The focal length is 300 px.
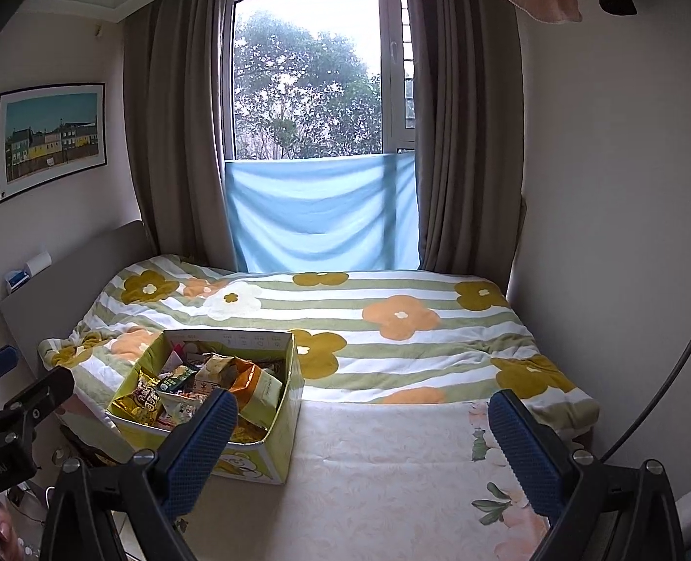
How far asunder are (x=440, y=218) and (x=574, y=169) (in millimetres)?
730

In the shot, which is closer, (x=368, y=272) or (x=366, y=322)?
(x=366, y=322)

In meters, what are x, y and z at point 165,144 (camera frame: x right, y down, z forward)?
(-1.035, -0.802, 1.376)

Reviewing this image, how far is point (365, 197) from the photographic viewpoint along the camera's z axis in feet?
5.362

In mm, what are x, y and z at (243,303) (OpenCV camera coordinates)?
(-445, 95, 1262)

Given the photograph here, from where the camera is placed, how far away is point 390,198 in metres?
1.628

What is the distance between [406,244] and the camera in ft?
5.683

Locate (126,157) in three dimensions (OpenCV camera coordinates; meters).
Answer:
(-1.350, -0.794, 1.370)

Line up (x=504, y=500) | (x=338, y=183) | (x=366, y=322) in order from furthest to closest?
(x=338, y=183), (x=366, y=322), (x=504, y=500)

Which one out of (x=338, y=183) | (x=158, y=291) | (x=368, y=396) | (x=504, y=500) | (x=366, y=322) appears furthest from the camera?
(x=338, y=183)

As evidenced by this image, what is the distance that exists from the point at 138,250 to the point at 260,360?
4.730ft

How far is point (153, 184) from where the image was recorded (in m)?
1.430

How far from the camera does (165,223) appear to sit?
1.554 meters

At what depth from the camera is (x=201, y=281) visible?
4.863 ft

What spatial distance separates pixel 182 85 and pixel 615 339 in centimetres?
226.8

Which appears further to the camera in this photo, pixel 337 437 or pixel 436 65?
pixel 436 65

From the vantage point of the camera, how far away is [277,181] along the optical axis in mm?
1624

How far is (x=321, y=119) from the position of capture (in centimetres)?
151.8

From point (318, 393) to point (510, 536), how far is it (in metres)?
0.630

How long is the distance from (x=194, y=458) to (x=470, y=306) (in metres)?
1.245

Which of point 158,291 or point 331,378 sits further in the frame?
point 158,291

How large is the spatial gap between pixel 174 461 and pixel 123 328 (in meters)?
1.277

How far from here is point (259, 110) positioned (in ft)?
4.938
